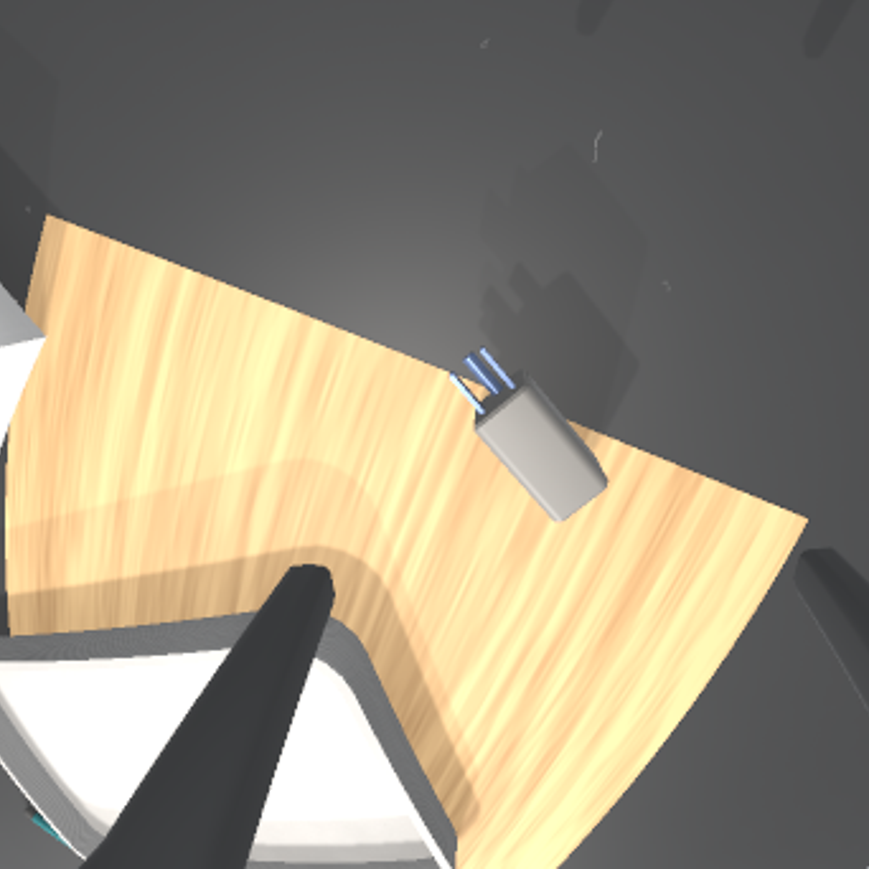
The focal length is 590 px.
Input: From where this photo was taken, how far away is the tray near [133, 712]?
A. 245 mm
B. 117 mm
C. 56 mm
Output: A. 245 mm
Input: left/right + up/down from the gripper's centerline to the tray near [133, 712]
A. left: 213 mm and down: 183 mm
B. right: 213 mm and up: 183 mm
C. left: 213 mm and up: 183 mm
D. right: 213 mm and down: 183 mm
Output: A. left: 213 mm and down: 183 mm
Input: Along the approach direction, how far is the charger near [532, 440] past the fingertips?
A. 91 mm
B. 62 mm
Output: A. 91 mm
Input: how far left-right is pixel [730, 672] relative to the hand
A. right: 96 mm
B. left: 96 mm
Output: A. right: 96 mm
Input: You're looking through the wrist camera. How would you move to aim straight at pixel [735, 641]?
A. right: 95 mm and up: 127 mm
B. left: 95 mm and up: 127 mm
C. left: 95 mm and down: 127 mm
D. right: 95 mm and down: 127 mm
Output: D. right: 95 mm and down: 127 mm
